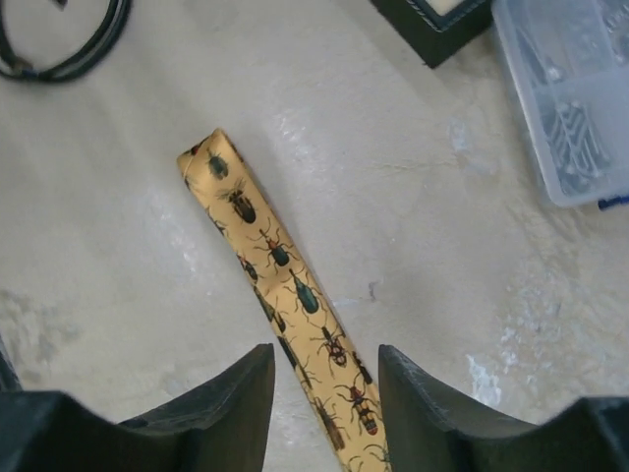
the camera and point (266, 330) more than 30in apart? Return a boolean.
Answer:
False
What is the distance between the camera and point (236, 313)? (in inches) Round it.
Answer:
11in
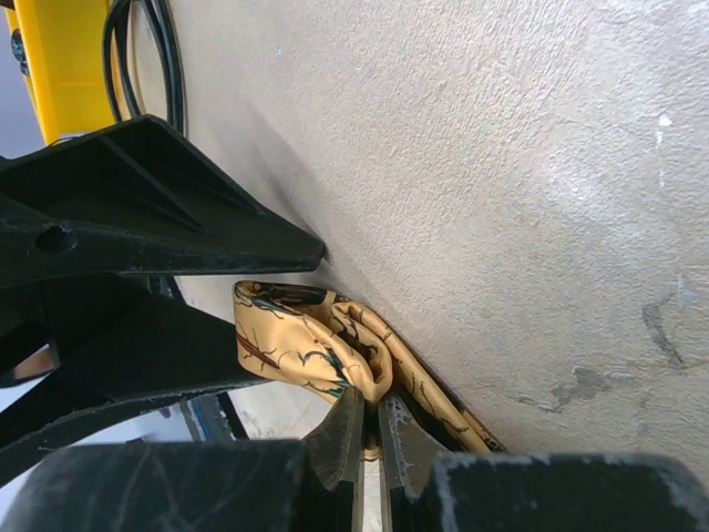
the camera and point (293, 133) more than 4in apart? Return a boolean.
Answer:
True
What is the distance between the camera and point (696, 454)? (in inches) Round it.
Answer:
3in
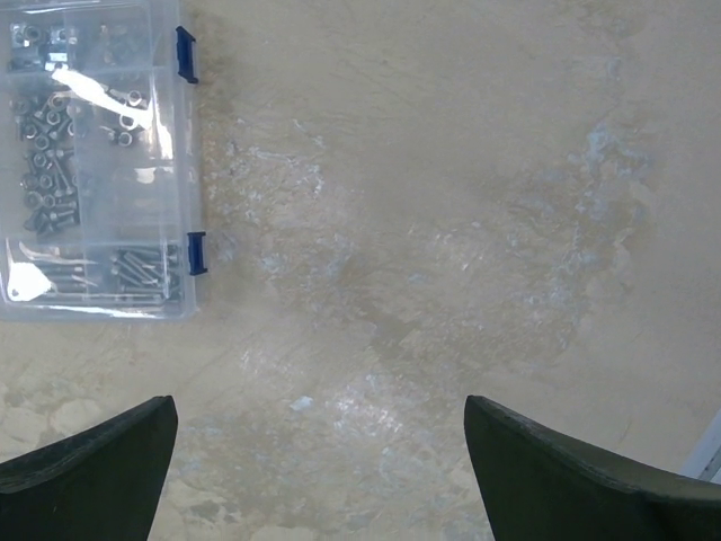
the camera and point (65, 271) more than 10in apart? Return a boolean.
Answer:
True
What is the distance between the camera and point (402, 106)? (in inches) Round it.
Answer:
12in
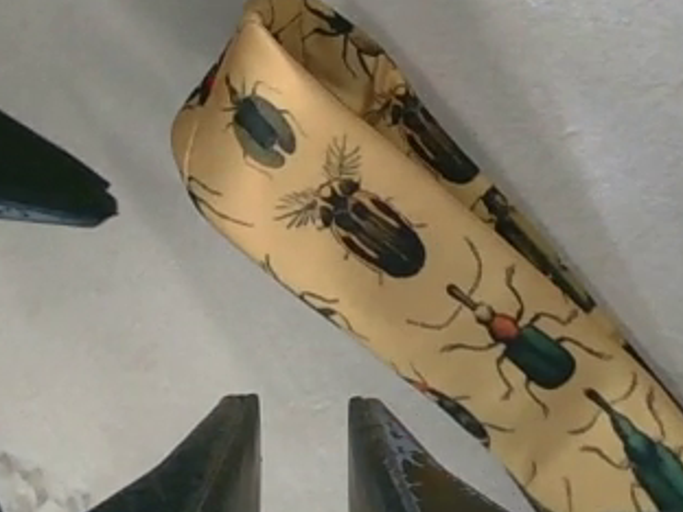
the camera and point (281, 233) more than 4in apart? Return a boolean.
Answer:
True
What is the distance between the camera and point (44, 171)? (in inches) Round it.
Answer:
8in
